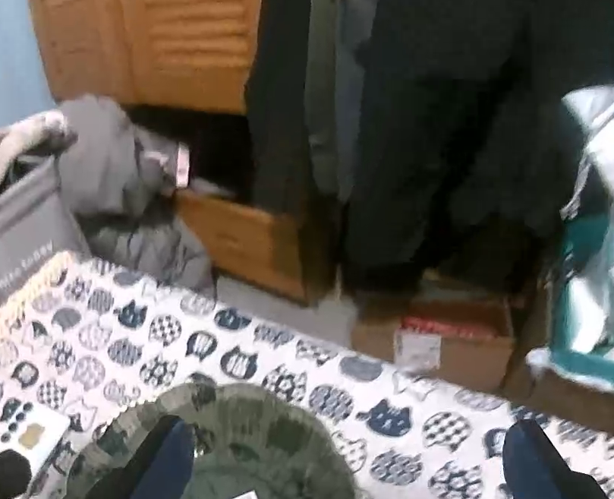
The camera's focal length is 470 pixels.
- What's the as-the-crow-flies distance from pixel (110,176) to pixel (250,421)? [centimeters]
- 58cm
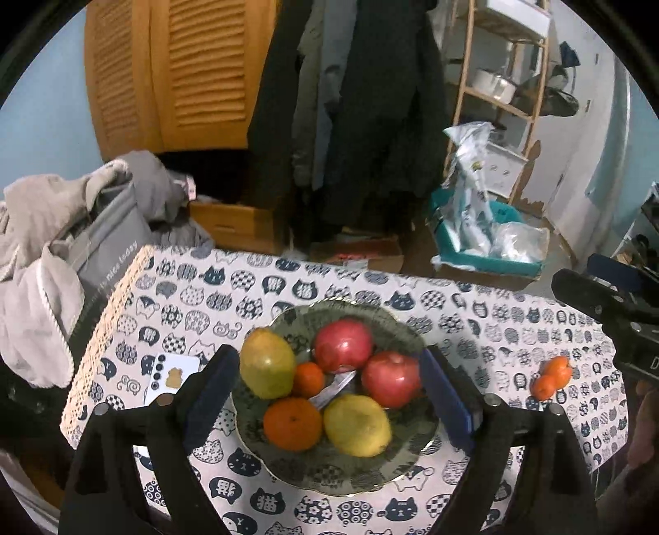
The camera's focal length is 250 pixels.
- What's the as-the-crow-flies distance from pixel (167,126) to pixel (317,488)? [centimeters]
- 90cm
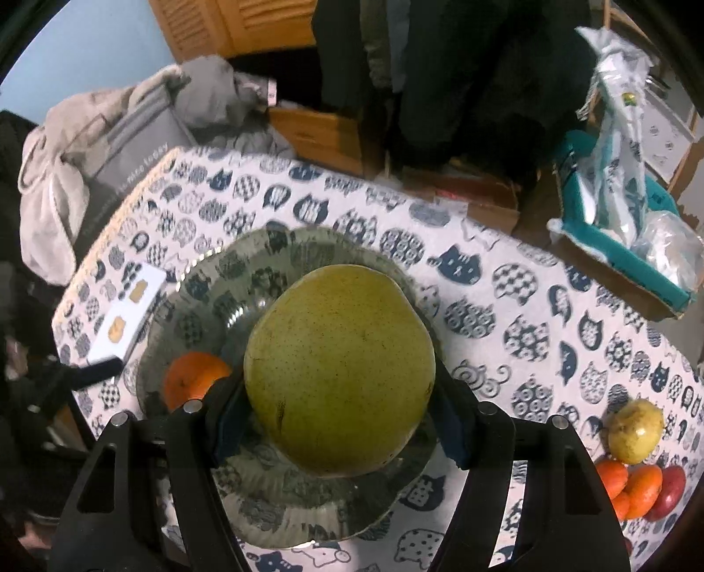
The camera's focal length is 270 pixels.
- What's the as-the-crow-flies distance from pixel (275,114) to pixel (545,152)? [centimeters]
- 72cm
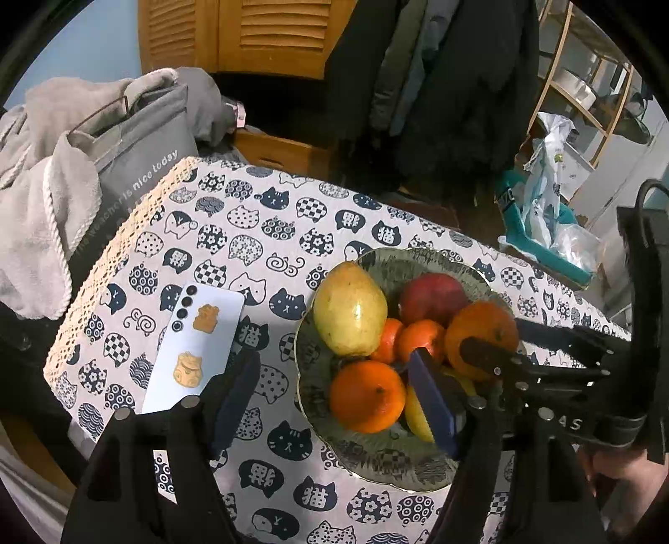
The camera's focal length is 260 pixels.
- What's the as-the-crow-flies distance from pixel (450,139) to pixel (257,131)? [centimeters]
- 59cm
